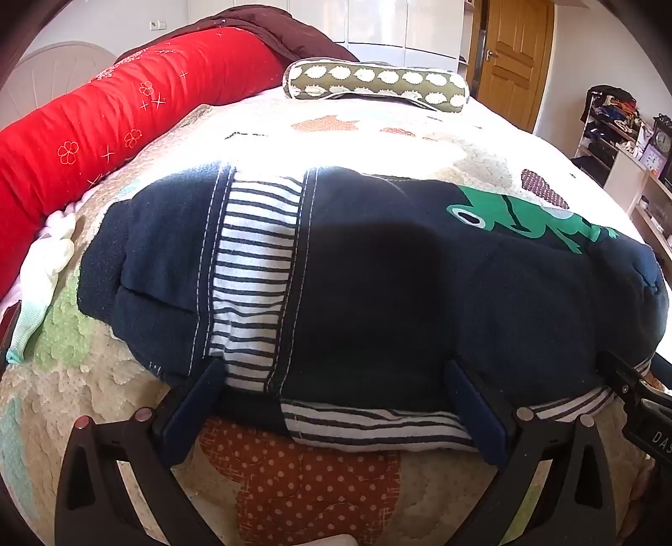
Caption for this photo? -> Gripper over a bed with folded clothing
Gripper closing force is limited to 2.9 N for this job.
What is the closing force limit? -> The closing force is limited to 2.9 N.
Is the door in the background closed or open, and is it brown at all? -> Yes, it's brown
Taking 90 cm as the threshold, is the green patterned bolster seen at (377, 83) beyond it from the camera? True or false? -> False.
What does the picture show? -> A dark navy fabric bundle with striped trim and a green animal design lies on a patchwork bedspread in front of a gripper, with a red roll and a patterned bolster behind it.
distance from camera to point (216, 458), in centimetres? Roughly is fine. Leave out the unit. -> 7
